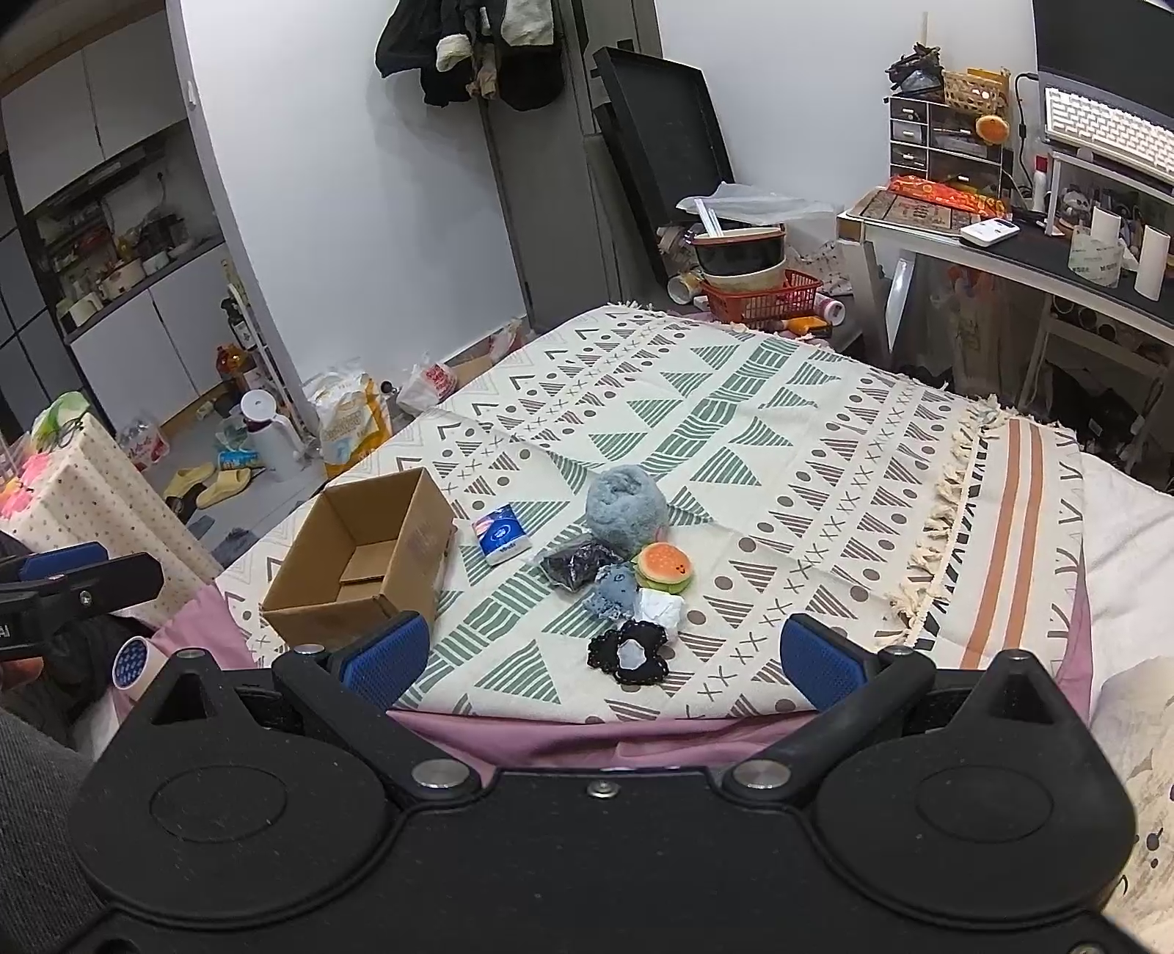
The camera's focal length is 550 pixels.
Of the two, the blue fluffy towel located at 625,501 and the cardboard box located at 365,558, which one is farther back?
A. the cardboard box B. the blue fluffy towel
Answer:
A
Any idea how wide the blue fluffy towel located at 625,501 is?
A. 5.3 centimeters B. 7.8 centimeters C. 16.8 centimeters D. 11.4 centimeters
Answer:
B
